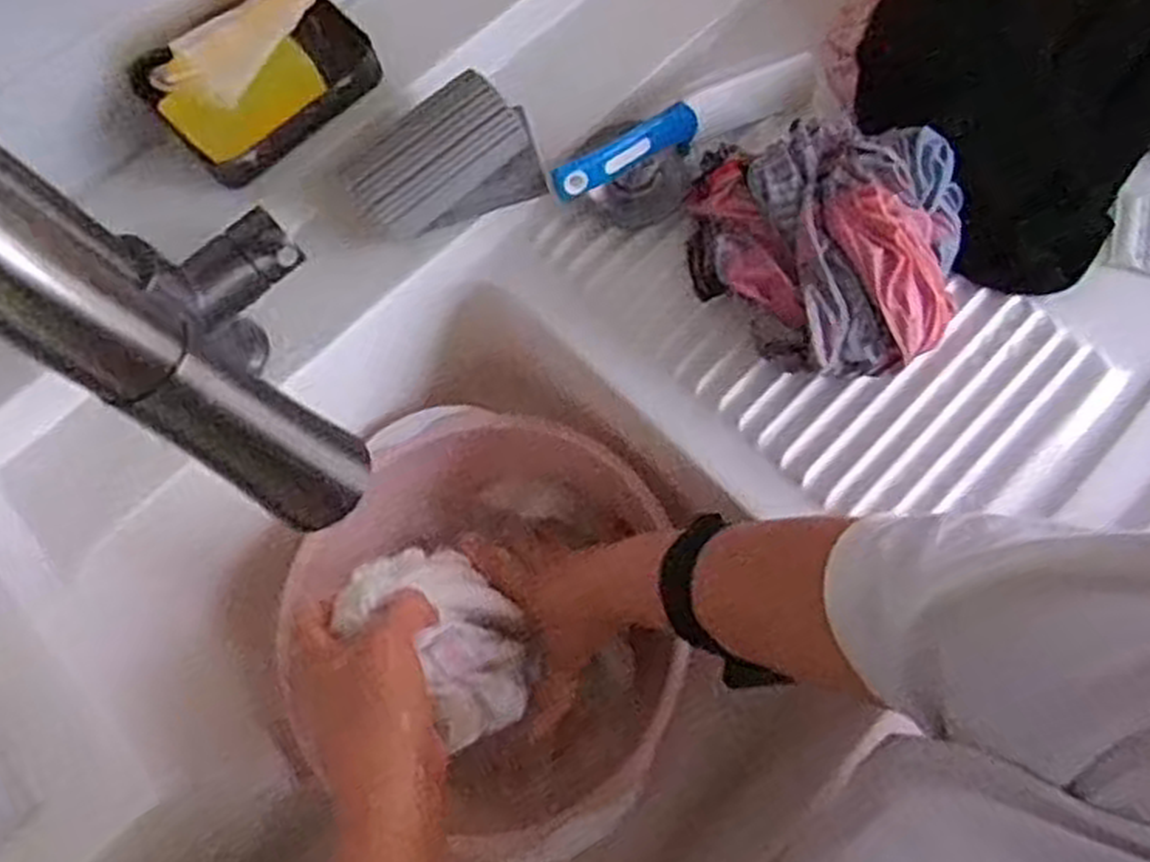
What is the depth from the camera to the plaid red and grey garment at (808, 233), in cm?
56.9
